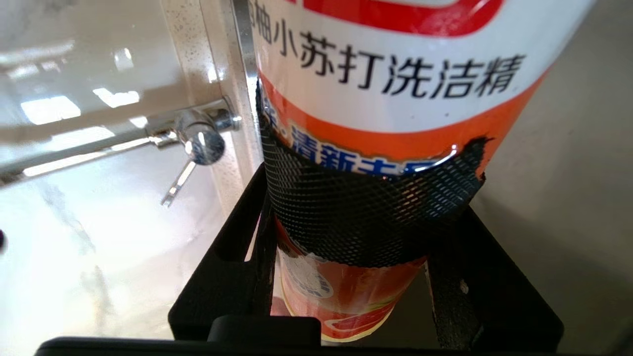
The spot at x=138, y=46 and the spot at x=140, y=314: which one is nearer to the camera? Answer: the spot at x=138, y=46
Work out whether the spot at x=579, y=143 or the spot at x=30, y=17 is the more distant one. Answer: the spot at x=30, y=17
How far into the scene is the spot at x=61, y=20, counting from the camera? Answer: roughly 35.8 centimeters
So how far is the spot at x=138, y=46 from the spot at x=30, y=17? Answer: roughly 10.1 centimeters
